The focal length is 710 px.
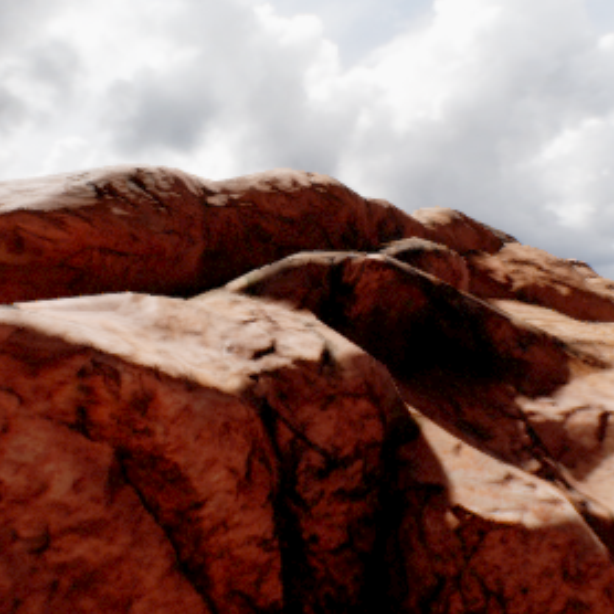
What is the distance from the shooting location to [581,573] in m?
15.8

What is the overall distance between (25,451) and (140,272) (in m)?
12.6

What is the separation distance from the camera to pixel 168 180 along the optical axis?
2769cm

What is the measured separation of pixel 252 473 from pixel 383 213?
63.3 feet

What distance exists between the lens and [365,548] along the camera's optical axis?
55.8 feet

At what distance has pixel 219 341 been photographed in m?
18.3

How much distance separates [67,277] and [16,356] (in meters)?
10.4

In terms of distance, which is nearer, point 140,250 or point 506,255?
point 140,250

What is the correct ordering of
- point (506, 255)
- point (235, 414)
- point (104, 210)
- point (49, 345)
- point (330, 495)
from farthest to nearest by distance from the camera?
point (506, 255)
point (104, 210)
point (330, 495)
point (235, 414)
point (49, 345)

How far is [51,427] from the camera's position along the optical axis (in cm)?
1355

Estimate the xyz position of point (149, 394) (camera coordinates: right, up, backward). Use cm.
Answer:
(-319, -168, -1407)

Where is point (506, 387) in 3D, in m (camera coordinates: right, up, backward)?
(5.96, -2.33, -22.54)

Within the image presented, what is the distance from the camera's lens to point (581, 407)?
22020mm

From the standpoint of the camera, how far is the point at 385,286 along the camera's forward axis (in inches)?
922

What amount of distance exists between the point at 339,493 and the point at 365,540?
4.01 ft

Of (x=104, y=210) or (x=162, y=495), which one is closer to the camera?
(x=162, y=495)

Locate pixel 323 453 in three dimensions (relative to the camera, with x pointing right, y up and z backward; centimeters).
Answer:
(30, -336, -1715)

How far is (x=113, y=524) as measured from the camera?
13.8 meters

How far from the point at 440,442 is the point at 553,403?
5.73 m

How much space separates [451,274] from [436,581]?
15.8 meters

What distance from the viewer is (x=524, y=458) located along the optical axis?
19.3 m

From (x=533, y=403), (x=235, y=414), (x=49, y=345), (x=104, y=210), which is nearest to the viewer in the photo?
(x=49, y=345)

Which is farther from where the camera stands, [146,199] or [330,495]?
[146,199]
